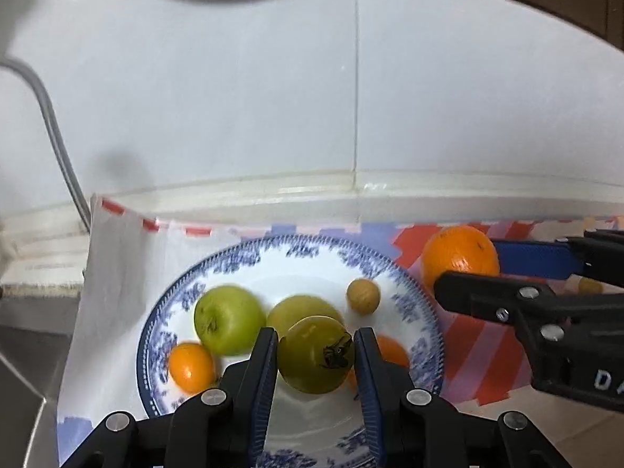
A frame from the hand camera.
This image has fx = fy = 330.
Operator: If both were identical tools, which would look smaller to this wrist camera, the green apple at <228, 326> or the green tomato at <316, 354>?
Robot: the green apple
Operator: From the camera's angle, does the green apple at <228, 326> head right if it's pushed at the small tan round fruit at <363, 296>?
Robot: yes
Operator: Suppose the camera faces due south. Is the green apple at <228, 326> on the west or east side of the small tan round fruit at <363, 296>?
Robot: east
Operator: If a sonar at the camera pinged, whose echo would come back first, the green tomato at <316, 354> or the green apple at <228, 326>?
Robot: the green tomato
